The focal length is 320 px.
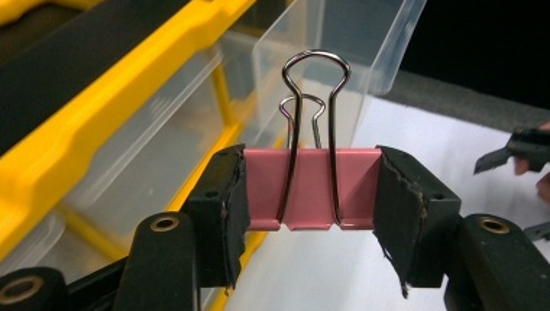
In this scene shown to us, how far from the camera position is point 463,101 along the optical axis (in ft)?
4.114

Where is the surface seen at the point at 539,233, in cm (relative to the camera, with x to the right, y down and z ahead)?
(25.9, 7.7, 30.0)

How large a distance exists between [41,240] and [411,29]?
0.218 meters

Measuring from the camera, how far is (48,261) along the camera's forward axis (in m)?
0.134

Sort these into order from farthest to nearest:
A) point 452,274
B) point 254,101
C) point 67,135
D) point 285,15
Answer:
point 254,101
point 285,15
point 67,135
point 452,274

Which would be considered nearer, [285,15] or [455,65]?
[285,15]

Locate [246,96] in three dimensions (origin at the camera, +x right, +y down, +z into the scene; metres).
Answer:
(-0.020, -0.043, 0.228)

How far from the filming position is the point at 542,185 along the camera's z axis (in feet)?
1.217

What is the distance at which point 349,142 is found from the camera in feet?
0.706

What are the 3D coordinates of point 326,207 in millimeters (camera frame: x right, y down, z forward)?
(15, 15, 90)

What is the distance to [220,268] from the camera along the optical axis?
0.072m

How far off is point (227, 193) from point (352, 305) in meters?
0.350

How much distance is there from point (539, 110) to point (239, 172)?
154.5 cm

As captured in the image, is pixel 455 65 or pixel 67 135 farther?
pixel 455 65

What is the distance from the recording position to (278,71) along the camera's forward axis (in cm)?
19.5

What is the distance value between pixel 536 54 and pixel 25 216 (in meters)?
1.405

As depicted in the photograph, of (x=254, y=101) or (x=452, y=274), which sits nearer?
(x=452, y=274)

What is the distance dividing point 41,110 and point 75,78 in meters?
0.020

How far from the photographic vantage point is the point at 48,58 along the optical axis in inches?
5.74

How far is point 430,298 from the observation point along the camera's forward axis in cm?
36.4

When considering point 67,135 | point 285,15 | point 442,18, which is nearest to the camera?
point 67,135

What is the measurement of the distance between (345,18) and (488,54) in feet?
3.728

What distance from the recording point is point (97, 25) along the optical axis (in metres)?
0.162
